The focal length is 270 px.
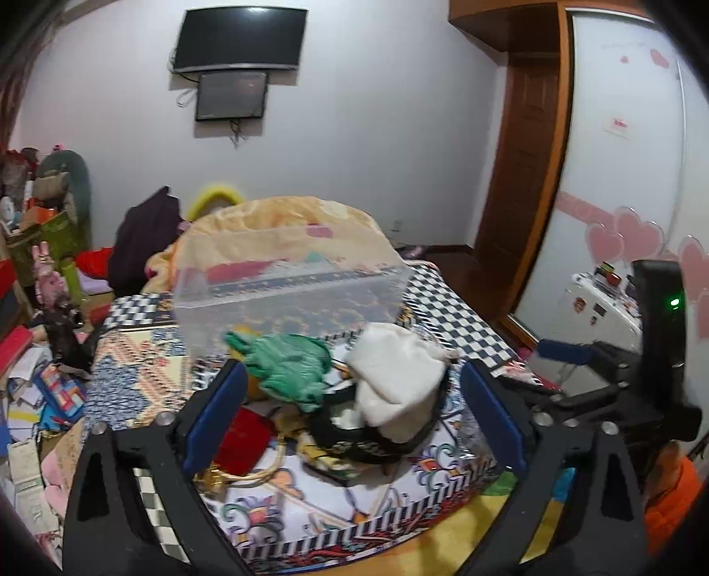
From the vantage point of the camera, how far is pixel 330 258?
0.424 metres

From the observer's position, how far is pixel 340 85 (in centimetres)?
133.5

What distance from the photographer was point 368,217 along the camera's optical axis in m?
1.031

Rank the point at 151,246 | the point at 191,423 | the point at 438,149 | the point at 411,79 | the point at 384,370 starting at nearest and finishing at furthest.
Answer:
the point at 191,423
the point at 384,370
the point at 151,246
the point at 411,79
the point at 438,149

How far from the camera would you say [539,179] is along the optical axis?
1.588m

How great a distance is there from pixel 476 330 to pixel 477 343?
0.027 m

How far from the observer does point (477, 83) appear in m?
1.609

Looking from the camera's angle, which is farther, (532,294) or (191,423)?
(532,294)

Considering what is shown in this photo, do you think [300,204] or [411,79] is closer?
[300,204]

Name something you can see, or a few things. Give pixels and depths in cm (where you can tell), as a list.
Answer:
- patterned bedspread (146, 368): 21.9 cm
- wooden door (519, 164): 174.2 cm
- red pouch (242, 441): 17.5 cm
- clear plastic bin (288, 297)
- orange quilt (277, 212): 85.7 cm
- white drawstring pouch (395, 381): 16.6 cm

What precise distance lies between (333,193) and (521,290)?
1301 mm

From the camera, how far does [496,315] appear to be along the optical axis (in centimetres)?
162.4

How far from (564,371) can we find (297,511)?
3.170ft

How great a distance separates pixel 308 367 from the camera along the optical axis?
199 mm

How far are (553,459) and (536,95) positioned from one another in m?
2.473

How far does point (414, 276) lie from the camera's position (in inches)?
17.70

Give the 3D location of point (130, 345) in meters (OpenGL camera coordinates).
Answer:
(-0.267, -0.070, -0.237)

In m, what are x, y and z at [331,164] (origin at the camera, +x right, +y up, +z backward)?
(-0.149, 0.772, -1.600)
